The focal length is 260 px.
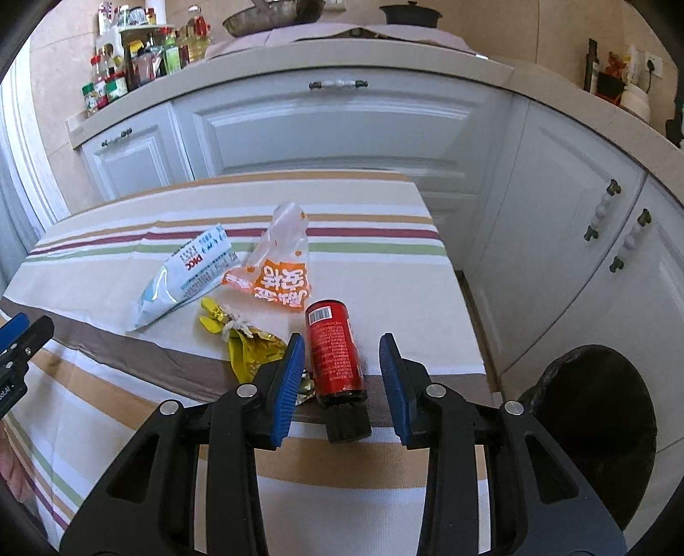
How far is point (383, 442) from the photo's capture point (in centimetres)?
10.5

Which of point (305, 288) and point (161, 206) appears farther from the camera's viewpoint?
point (161, 206)

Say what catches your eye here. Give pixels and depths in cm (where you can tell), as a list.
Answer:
- crumpled yellow wrapper [243, 341]: 12.7 cm
- black-lined bin [598, 427]
- blue-and-white snack bag [183, 278]: 15.4 cm
- striped tablecloth [128, 427]
- black cap [348, 423]: 9.8 cm

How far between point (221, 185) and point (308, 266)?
198mm

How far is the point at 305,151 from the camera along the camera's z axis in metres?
0.56

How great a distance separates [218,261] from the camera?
0.17 metres

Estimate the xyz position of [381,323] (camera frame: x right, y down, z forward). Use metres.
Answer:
(0.023, 0.028, 0.152)

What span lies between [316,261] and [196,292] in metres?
0.09

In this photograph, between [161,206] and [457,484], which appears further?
[161,206]

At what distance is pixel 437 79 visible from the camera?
423mm

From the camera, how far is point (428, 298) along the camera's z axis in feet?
0.54

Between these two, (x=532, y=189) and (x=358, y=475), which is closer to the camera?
(x=358, y=475)

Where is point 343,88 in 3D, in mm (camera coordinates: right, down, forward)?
(1, -389, 450)

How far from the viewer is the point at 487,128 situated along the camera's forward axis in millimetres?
498

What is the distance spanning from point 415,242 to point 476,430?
6.25 inches

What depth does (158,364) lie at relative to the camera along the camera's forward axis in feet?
0.43

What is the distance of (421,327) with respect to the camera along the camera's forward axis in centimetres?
14.9

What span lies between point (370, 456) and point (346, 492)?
0.02 m
